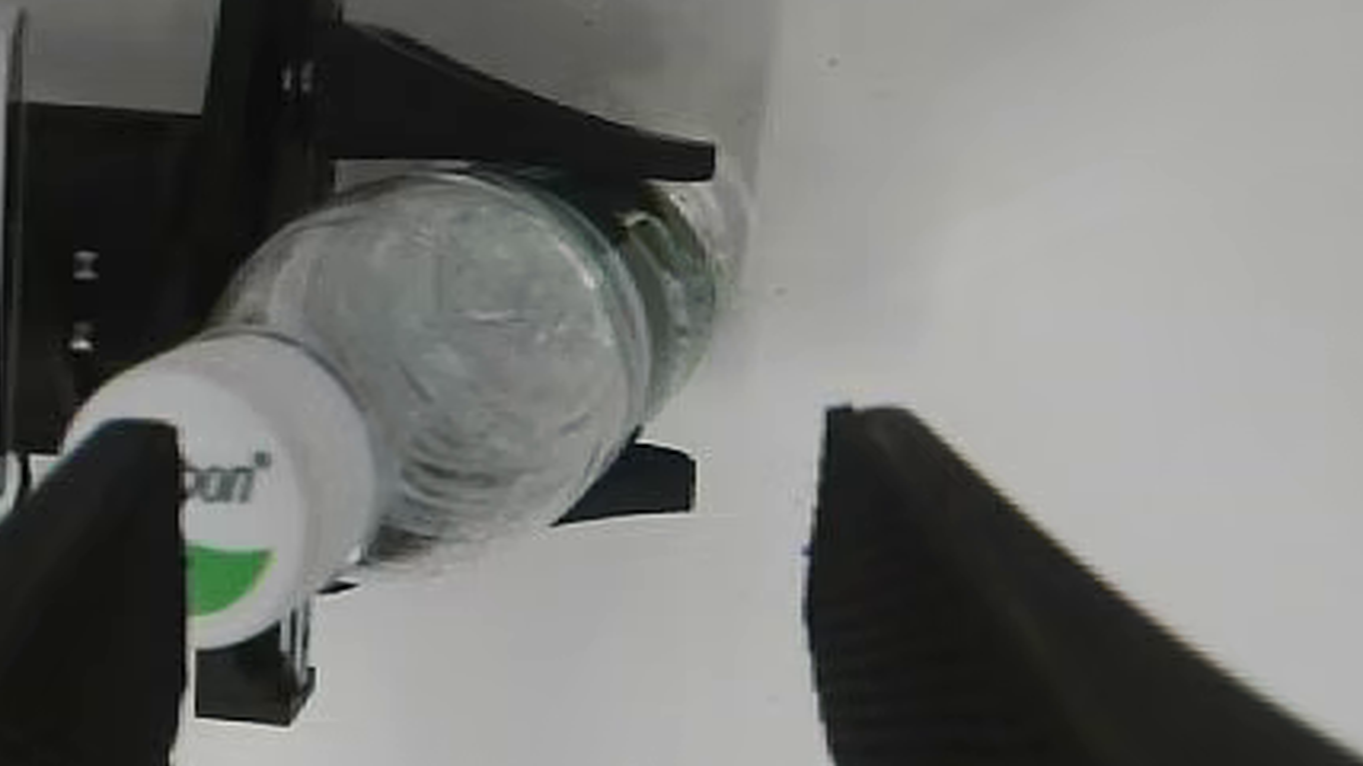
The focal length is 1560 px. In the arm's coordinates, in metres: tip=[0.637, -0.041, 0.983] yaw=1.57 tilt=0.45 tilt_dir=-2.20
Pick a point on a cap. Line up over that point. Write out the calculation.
Cap: at (225, 486)
Spot straight below the gripper: (849, 167)
Error right in the image ≈ -0.035 m
Error up in the image ≈ -0.008 m
Image right, in the arm's axes = (cos(yaw), sin(yaw)) = (cos(1.57), sin(1.57)) = (0.001, 1.000)
Image up, in the arm's axes = (-sin(yaw), cos(yaw)) = (-1.000, 0.001)
Move = error right × image right + error up × image up = -0.035 × (0.001, 1.000) + (-0.008) × (-1.000, 0.001) = (0.008, -0.035) m
Target = tip + move = (0.637, -0.041) + (0.008, -0.035) = (0.645, -0.076) m
Distance to move = √(0.008² + (-0.035)²) = 0.036 m
Lined up before the move (within 0.02 m)? 0.036 ≥ 0.02, so no
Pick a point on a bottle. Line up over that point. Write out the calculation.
Bottle: at (480, 339)
Spot straight below the gripper: (849, 167)
Error right in the image ≈ -0.034 m
Error up in the image ≈ -0.009 m
Image right, in the arm's axes = (cos(yaw), sin(yaw)) = (cos(1.57), sin(1.57)) = (0.001, 1.000)
Image up, in the arm's axes = (-sin(yaw), cos(yaw)) = (-1.000, 0.001)
Move = error right × image right + error up × image up = -0.034 × (0.001, 1.000) + (-0.009) × (-1.000, 0.001) = (0.009, -0.034) m
Target = tip + move = (0.637, -0.041) + (0.009, -0.034) = (0.646, -0.075) m
Distance to move = √(0.009² + (-0.034)²) = 0.035 m
Lined up before the move (within 0.02 m)? 0.035 ≥ 0.02, so no
